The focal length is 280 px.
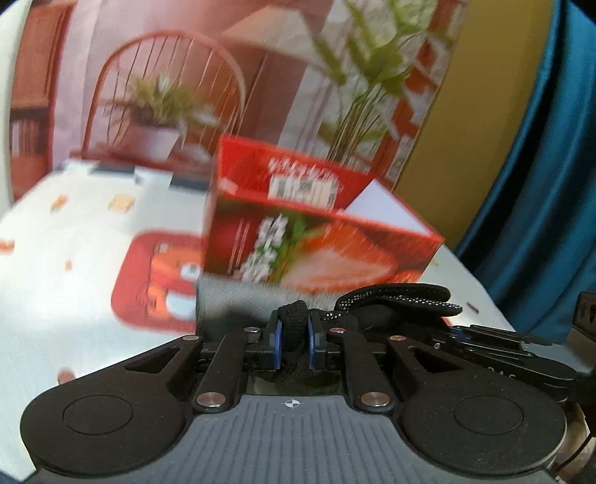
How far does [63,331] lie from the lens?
0.188 meters

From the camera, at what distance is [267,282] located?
0.314 metres

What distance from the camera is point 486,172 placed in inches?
26.59

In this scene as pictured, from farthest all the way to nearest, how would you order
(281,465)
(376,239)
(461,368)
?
(376,239)
(461,368)
(281,465)

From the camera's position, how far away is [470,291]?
53.8cm

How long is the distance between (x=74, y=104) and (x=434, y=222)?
1.104 m

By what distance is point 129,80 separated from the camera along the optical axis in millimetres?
489

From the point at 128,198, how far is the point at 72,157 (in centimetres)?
39.2

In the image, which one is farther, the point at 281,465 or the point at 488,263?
the point at 488,263

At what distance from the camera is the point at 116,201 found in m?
0.387

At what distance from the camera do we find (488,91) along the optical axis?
57.4 centimetres

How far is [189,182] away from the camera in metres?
0.534

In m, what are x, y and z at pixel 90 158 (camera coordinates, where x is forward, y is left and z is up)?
(0.573, 0.547, 0.249)

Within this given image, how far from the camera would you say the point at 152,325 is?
0.793 feet

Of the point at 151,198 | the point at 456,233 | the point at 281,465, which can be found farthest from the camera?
the point at 456,233

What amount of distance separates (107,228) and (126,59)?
18.25 inches

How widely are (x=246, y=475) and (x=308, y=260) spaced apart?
274 millimetres

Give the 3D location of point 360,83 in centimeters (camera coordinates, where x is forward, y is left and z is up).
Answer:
(61.6, -17.3, 43.5)

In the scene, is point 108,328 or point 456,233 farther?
point 456,233

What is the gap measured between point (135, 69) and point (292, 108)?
0.411m

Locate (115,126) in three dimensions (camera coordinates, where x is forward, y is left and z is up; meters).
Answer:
(0.547, 0.449, 0.314)

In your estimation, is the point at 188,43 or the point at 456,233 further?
the point at 456,233

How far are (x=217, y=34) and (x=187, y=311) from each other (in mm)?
602
